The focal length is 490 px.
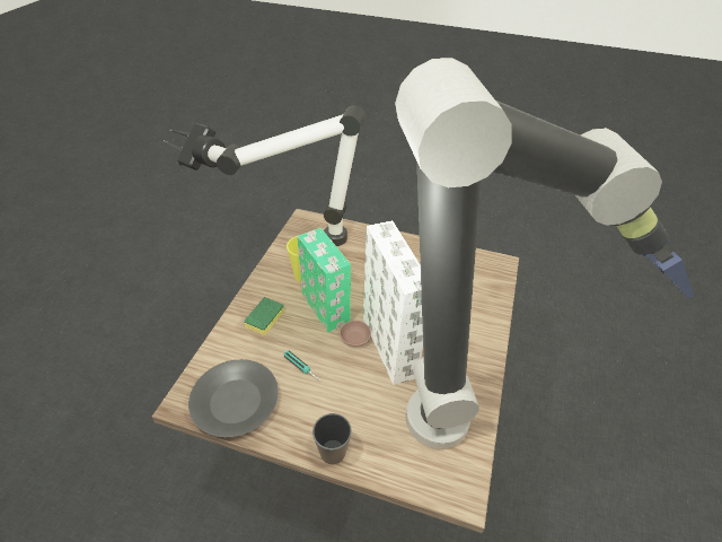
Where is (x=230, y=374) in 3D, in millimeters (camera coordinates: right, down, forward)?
(-302, 239, 1127)

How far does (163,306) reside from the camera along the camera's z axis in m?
2.11

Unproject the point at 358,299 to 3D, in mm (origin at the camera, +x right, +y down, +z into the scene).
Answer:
(-8, 78, 1317)

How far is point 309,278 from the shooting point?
120.9 cm

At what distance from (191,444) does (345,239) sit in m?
0.89

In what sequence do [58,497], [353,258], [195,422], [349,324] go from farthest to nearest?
1. [58,497]
2. [353,258]
3. [349,324]
4. [195,422]

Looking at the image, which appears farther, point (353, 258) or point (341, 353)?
point (353, 258)

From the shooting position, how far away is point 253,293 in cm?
132.5

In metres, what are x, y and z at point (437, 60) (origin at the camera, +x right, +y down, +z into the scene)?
(0.088, -0.244, 0.564)

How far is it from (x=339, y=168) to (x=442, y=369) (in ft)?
2.14

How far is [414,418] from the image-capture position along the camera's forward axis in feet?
3.38

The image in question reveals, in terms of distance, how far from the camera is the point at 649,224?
773 mm

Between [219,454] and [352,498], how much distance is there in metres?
0.47

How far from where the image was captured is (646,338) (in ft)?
6.71

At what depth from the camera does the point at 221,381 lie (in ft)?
3.66

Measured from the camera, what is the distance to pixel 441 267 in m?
0.68

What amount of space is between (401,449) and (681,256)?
211.2 centimetres

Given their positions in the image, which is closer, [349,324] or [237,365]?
[237,365]

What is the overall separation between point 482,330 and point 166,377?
1237 millimetres

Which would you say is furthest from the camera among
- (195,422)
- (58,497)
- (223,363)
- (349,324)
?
(58,497)

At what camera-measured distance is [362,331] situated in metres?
1.23

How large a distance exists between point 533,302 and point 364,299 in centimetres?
123.3
